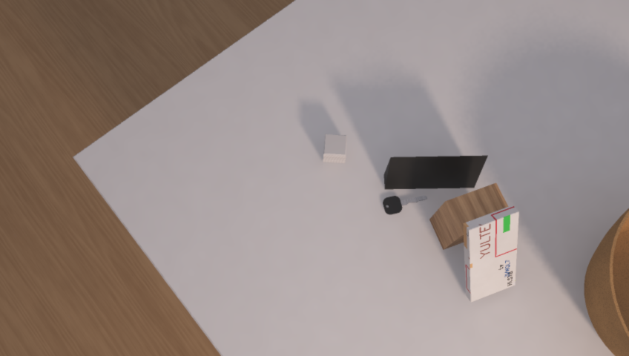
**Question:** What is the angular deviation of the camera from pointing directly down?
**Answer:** 19 degrees.

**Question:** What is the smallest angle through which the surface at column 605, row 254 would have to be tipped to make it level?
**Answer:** 80 degrees.

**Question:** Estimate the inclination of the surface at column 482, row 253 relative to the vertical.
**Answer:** 36 degrees.

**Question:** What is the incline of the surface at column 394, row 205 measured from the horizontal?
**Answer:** 0 degrees.

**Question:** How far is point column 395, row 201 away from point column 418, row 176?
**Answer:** 4.2 cm.

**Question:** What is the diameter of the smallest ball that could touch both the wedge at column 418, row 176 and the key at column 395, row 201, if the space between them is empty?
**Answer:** 1.0 cm.

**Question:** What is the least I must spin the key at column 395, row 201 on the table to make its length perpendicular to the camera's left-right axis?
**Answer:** 78 degrees.

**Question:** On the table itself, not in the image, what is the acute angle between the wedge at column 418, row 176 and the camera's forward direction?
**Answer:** 90 degrees.

